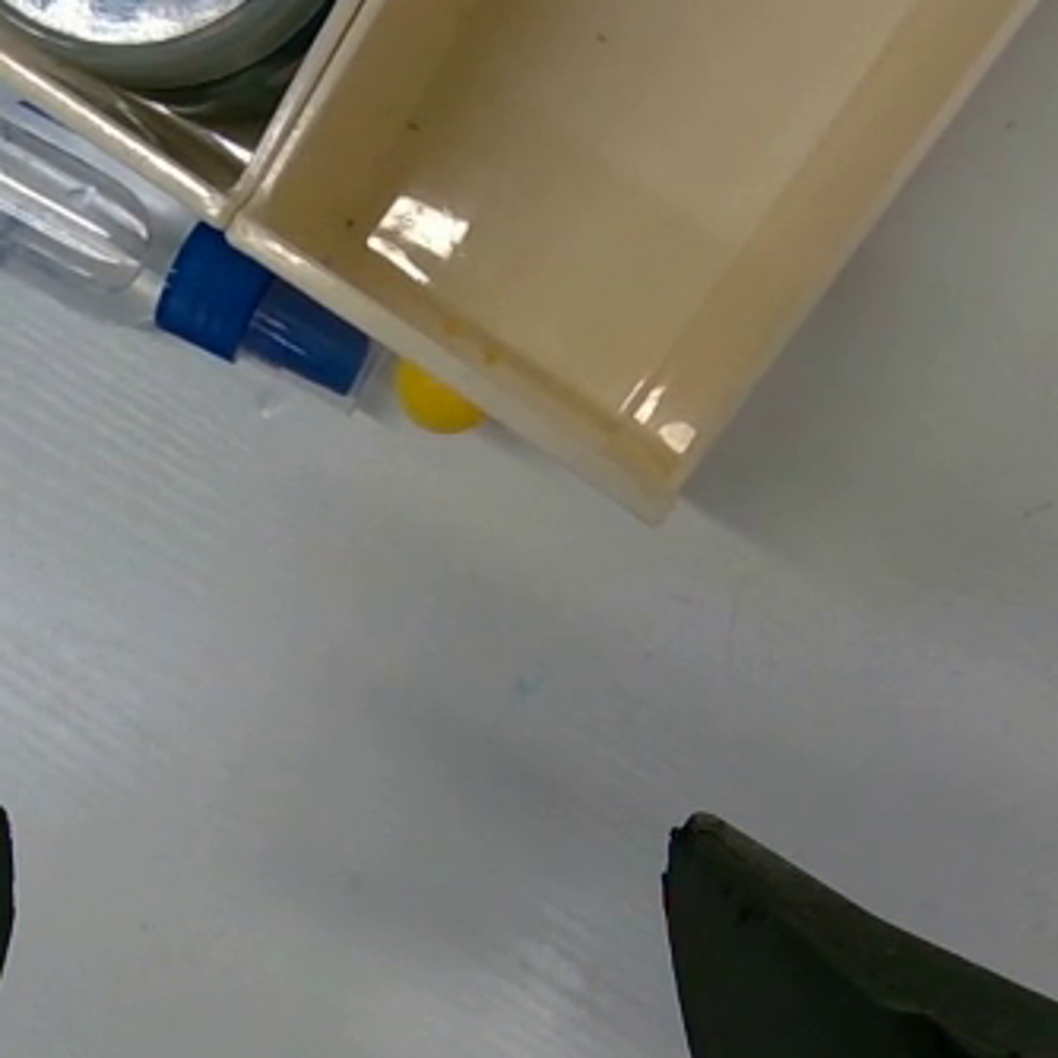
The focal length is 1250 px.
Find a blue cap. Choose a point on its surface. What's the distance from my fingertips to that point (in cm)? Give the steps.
Where the fingertips would meet: at (333, 838), depth ≈ 14.9 cm
Blue cap: at (223, 305), depth ≈ 22.1 cm
Ahead = object depth - fingertip depth = 22.1 - 14.9 = 7.2 cm
Right of the fingertips ≈ -2.3 cm
Down from the fingertips ≈ -8.5 cm
Distance = √(ahead² + right² + down²) = √(7.2² + (-2.3)² + (-8.5)²) = 11.4 cm
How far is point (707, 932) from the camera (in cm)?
12.9
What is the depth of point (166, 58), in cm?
16.9
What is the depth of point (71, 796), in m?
0.281
